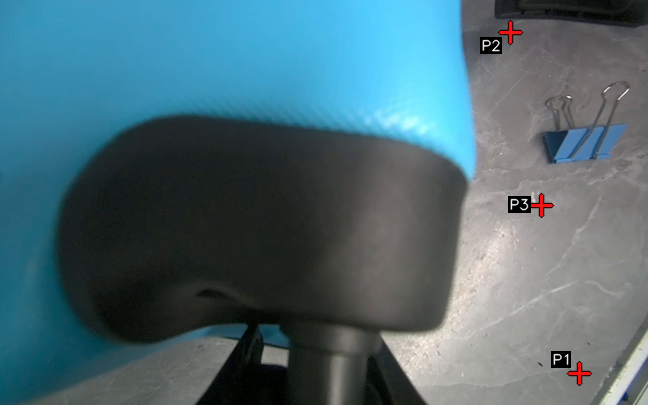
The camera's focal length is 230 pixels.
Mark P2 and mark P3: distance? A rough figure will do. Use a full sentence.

In the real scene, mark P2 and mark P3 are separated by 200 mm, point to point.

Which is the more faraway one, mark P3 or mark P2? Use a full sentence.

Of mark P3 and mark P2, the one sitting further away is mark P2.

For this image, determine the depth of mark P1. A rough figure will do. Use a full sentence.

The depth of mark P1 is 203 mm.

